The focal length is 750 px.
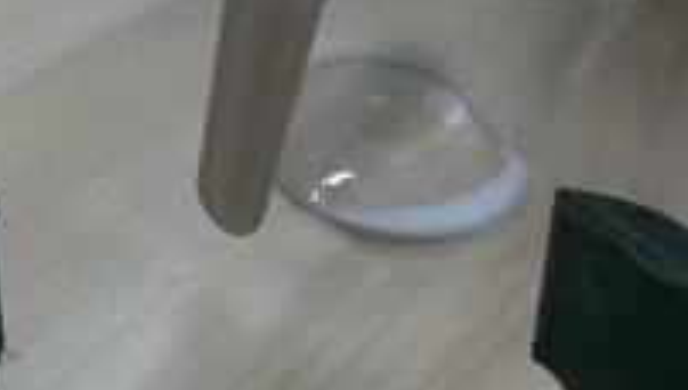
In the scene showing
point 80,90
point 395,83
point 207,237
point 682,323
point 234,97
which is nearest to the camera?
point 682,323

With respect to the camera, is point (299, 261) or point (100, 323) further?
point (299, 261)

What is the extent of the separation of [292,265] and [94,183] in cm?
5.6

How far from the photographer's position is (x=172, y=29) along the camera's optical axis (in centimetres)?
23.8

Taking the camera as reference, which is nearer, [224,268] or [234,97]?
[234,97]

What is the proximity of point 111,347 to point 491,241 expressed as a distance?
10.2cm

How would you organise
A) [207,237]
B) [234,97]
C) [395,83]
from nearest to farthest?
1. [234,97]
2. [395,83]
3. [207,237]

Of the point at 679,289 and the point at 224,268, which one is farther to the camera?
the point at 224,268

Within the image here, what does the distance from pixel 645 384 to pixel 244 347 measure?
0.323ft

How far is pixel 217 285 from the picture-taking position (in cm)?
17.6

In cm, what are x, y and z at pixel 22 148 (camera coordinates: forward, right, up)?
(19.0, -8.7, 1.2)

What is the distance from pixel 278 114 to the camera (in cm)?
13.4

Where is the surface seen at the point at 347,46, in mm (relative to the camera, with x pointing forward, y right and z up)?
(158, 0, 31)

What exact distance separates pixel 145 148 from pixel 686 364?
151 millimetres

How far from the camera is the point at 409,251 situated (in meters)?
0.197

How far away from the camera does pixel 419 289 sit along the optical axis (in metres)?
0.189

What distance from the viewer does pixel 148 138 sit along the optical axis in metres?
0.203

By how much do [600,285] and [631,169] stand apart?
0.155 m

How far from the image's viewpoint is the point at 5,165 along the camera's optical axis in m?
0.185

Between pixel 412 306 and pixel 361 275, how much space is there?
0.046 ft

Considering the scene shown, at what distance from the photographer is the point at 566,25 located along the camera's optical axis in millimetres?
155

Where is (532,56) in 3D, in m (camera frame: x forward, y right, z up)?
(0.161, 0.037, 0.029)

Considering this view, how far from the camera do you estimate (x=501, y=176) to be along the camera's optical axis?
0.193 m
